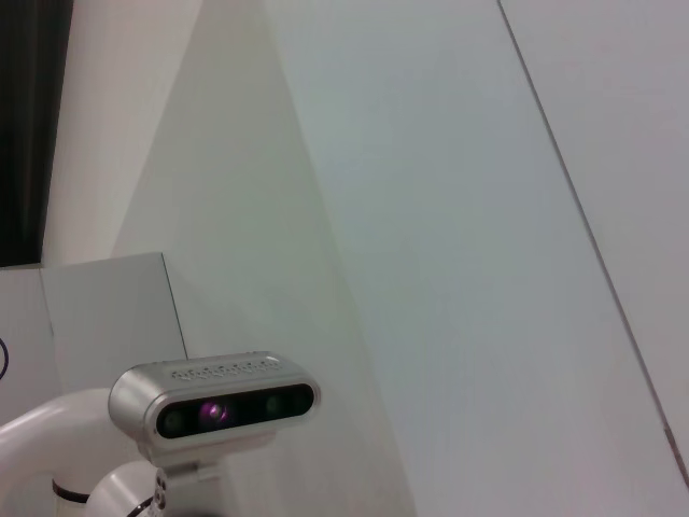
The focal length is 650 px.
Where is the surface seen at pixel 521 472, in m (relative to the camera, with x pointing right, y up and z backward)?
(0.153, -0.191, -0.591)

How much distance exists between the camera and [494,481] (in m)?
0.62

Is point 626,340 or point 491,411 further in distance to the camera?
point 491,411

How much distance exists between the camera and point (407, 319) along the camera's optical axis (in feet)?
2.37

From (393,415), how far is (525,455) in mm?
212

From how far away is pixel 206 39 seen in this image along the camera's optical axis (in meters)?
1.18

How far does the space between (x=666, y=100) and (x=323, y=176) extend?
0.48 metres

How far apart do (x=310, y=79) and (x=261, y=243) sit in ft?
0.99

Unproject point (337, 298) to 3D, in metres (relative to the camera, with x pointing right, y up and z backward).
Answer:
(-0.019, -0.051, -0.852)

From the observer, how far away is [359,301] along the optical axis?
0.81m

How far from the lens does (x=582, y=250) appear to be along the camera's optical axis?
0.51 meters

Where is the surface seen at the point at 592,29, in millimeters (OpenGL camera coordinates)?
(176, 169, -482)

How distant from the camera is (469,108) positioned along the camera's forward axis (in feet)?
1.96

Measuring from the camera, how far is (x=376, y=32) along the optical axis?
28.22 inches

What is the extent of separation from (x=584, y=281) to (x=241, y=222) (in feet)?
2.33

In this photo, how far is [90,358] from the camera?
1444 millimetres

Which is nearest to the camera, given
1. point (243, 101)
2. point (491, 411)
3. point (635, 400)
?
point (635, 400)

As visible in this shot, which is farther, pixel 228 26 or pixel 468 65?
pixel 228 26

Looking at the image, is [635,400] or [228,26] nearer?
[635,400]

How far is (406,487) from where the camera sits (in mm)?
760

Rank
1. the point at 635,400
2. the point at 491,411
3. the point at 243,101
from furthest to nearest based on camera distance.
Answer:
the point at 243,101 > the point at 491,411 > the point at 635,400

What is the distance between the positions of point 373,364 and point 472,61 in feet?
1.23

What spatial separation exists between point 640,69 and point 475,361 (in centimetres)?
30.6
